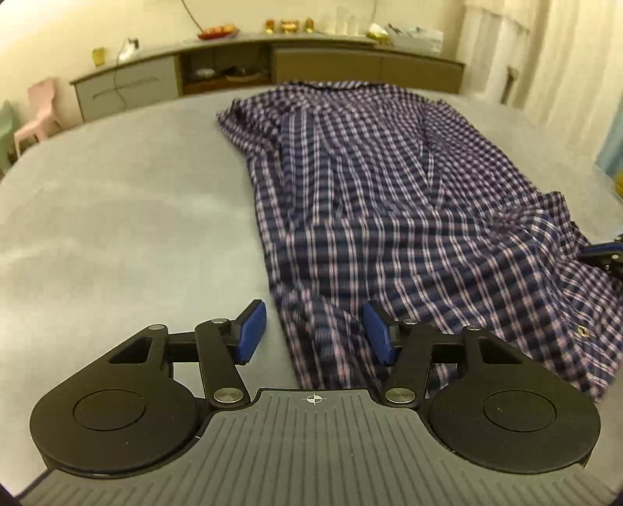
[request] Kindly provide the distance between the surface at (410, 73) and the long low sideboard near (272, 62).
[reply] Approximately 0.81 meters
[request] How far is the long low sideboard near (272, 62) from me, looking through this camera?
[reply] Approximately 1.28 meters
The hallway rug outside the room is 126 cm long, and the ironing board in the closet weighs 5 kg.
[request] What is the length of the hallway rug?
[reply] The hallway rug is 126 cm long.
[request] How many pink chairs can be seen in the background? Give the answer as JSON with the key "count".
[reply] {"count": 1}
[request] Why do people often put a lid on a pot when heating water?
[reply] A lid keeps heat in, so the water boils sooner.
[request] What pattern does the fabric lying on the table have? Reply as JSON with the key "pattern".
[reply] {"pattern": "checked"}
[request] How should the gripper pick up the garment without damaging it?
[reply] Pinch a fold gently, lift slowly
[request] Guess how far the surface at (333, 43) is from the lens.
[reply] Approximately 1.33 meters
